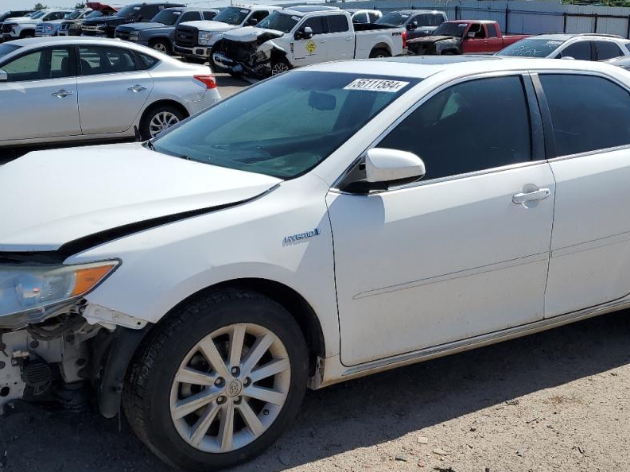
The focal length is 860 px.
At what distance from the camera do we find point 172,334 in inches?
135

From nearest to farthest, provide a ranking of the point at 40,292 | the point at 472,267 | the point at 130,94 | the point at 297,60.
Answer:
the point at 40,292
the point at 472,267
the point at 130,94
the point at 297,60

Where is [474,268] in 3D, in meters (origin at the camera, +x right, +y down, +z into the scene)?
(0.79, 0.16, 4.26)

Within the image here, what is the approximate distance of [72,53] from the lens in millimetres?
11824

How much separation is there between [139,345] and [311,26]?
2185cm

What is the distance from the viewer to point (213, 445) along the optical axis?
12.0ft

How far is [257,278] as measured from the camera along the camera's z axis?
3672 millimetres

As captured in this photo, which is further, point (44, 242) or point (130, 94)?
point (130, 94)

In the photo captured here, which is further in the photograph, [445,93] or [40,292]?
[445,93]

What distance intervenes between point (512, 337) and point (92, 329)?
2.20 m

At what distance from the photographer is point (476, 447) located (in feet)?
13.1

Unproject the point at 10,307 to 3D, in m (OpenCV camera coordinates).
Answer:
(-1.16, 0.28, 3.31)

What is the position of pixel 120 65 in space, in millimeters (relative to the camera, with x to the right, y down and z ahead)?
(-2697, -2365, 12130)

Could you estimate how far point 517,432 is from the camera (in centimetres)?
413

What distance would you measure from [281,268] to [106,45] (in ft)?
30.6

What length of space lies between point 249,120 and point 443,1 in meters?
48.2

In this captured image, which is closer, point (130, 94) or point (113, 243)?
point (113, 243)

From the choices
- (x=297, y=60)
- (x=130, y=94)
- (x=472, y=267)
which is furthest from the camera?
(x=297, y=60)

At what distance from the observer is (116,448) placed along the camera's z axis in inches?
155

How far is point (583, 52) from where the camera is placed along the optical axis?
1820 cm

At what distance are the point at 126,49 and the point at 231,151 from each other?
8.38 m

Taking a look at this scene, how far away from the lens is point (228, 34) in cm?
2409

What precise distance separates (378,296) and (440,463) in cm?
80
